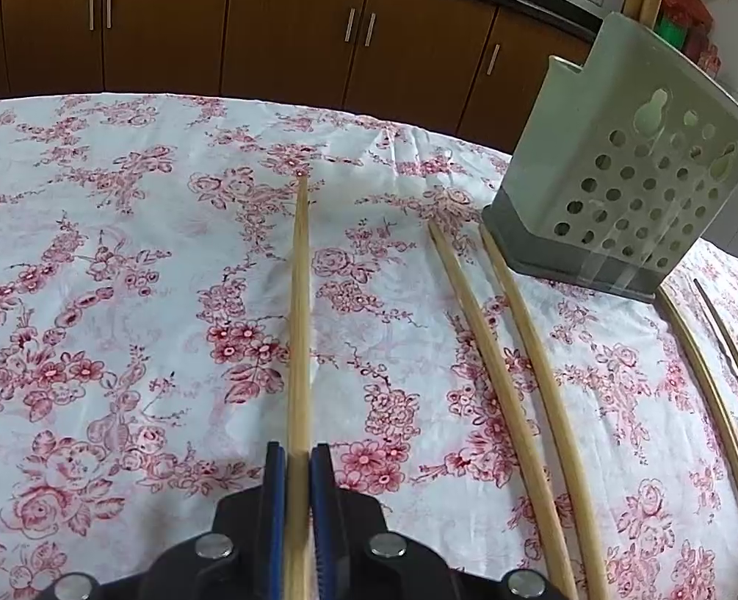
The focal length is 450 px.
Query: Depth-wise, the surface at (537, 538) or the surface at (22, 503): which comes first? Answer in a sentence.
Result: Of the two, the surface at (537, 538) and the surface at (22, 503), the one nearest the camera is the surface at (22, 503).
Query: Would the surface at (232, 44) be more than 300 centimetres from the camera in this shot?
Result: No
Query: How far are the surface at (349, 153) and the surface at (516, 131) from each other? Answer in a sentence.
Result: Going straight from the surface at (349, 153) to the surface at (516, 131) covers 133.0 centimetres.
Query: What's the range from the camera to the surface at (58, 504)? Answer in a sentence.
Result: The surface at (58, 504) has a depth from the camera of 9.2 centimetres.
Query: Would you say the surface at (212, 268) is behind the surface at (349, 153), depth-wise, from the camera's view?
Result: No
